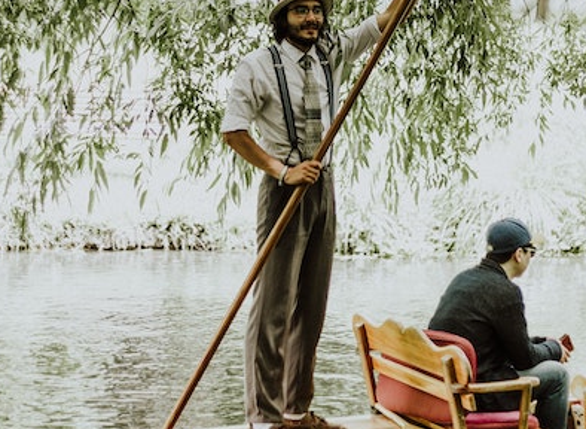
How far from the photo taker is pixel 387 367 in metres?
6.01

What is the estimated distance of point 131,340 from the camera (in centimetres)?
1046

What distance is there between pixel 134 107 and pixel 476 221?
8.94m

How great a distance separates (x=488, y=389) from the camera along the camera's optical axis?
545cm

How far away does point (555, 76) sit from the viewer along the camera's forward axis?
9.08 metres

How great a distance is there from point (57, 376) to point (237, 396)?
4.09ft

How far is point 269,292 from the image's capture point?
17.9 feet

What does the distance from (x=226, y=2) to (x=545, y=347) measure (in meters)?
2.40

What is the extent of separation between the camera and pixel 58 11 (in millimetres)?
6357

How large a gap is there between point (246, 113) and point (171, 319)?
247 inches

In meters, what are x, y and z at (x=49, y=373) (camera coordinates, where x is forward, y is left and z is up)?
(9.11, 1.53, -1.00)

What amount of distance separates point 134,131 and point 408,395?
1271 cm

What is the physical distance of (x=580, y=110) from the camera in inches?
733

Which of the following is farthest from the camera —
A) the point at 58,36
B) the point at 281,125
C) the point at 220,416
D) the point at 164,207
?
the point at 164,207

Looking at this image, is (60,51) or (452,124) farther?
(452,124)

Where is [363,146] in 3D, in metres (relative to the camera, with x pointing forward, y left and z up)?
(7.94, -0.39, 0.37)

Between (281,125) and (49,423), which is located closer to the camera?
(281,125)

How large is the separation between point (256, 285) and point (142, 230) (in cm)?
1073

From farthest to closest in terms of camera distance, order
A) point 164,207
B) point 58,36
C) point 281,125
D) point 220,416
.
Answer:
1. point 164,207
2. point 220,416
3. point 58,36
4. point 281,125

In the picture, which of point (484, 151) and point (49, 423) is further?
point (484, 151)

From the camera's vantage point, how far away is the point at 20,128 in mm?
6516

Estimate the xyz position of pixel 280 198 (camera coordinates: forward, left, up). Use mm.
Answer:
(5441, 47, 58)

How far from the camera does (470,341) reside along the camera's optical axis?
18.4ft
